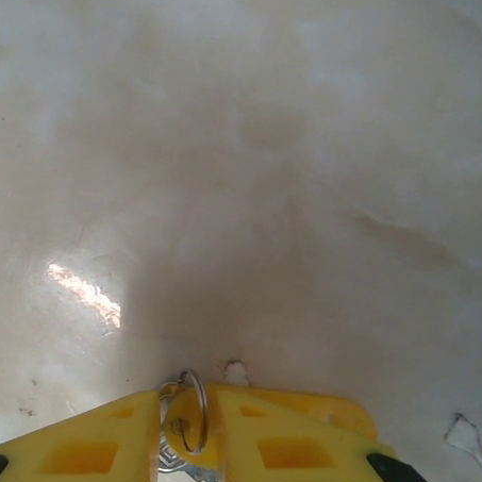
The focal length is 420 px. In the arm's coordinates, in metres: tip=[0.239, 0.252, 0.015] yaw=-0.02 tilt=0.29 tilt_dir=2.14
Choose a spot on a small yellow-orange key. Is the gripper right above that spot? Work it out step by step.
Small yellow-orange key: pixel (187, 426)
Spot straight below the gripper: (189, 405)
Error right in the picture ≈ 0.000 m
Error up in the picture ≈ -0.005 m
Picture right, in the arm's axes = (cos(yaw), sin(yaw)) = (cos(-0.02), sin(-0.02)) = (1.000, -0.020)
Picture up, in the arm's axes = (-sin(yaw), cos(yaw)) = (0.020, 1.000)
Move = error right × picture right + error up × picture up = 0.000 × (1.000, -0.020) + (-0.005) × (0.020, 1.000) = (0.000, -0.005) m
Target = tip + move = (0.239, 0.252) + (0.000, -0.005) = (0.239, 0.247) m
Distance to move = √(0.000² + (-0.005)²) = 0.005 m
Lined up (within 0.02 m)? 0.005 < 0.02, so yes
